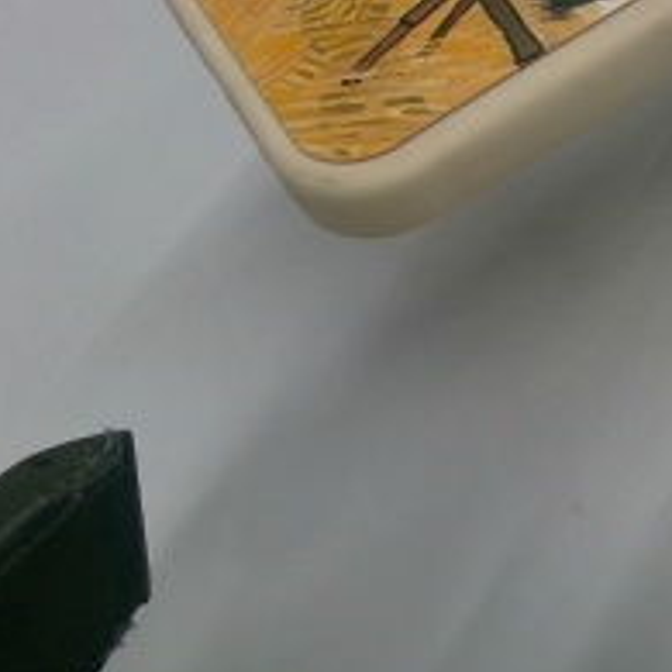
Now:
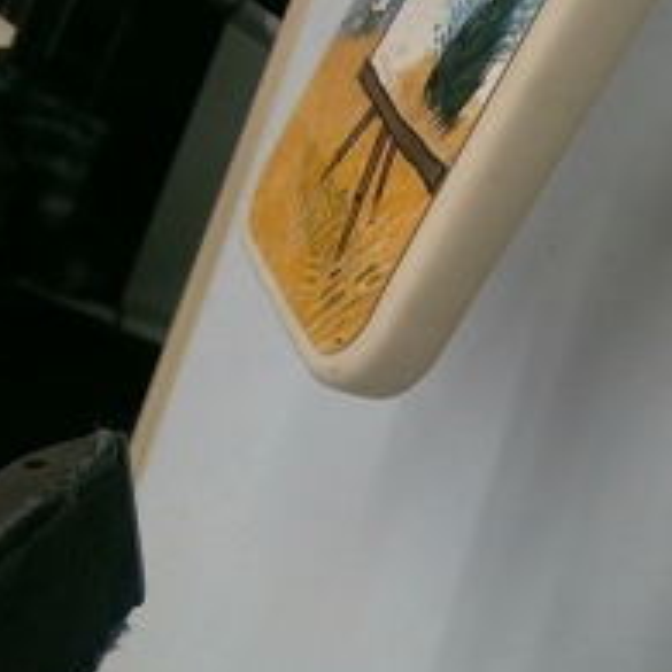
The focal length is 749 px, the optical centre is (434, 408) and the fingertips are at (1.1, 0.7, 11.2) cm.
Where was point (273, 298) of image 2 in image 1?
[217, 66]
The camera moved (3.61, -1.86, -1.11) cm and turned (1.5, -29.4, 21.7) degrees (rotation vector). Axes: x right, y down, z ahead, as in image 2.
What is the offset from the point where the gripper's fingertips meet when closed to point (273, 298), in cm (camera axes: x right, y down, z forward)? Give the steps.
Same point in image 1: (217, 66)
Lens distortion: small
Corrected for the turn = (217, 66) rotated by (-1.5, 29.4, -21.7) degrees = (499, 133)
Shift in x = 499 - 273 = 226 px
Pixels from centre = 499 - 434 = 65 px
Depth = (focal length * move right - pixels from centre * move ahead) / shift = (749 * 3.61 - 65 * (-1.11)) / 226 = (2703.89 - (-72.15)) / 226 = 2776.04 / 226 = 12.3 cm
Right of the camera = (x - centre x) * depth / focal length = (273 - 434) * 12.3 / 749 = -2.6 cm
Down from the camera = (y - centre y) * depth / focal length = (298 - 408) * 12.3 / 749 = -1.8 cm
Offset = (right, down, depth) - fingertips = (-2.6, -1.8, 12.3) - (1.1, 0.7, 11.2) = (-3.7, -2.5, 1.1) cm
Between the fingers? no
